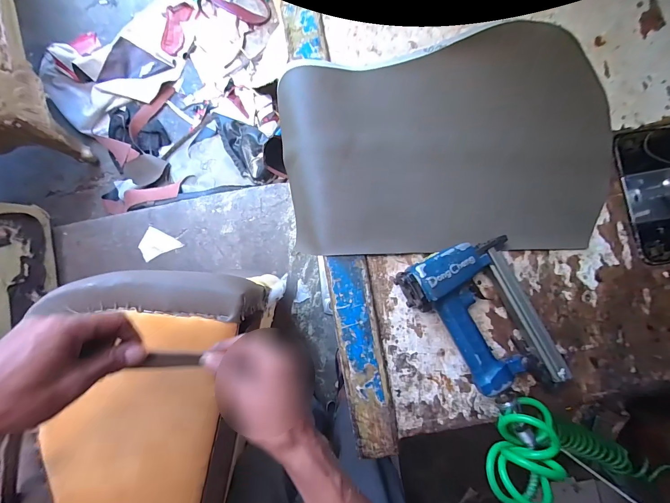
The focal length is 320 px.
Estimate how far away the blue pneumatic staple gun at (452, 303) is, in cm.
37.7
